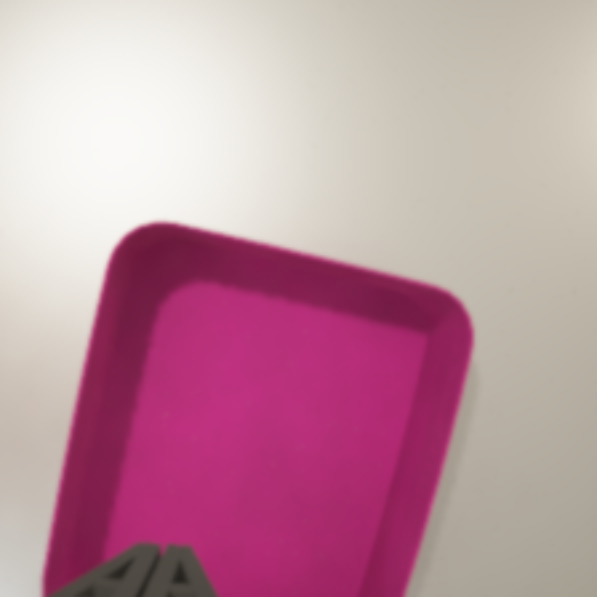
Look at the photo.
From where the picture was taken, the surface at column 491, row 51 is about 47.7 cm away.
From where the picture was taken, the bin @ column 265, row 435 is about 45.4 cm away.
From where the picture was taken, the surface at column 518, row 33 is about 47.9 cm away.
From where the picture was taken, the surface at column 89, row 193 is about 44.6 cm away.
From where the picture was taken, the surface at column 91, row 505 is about 44.1 cm away.
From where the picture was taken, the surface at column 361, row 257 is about 46.5 cm away.
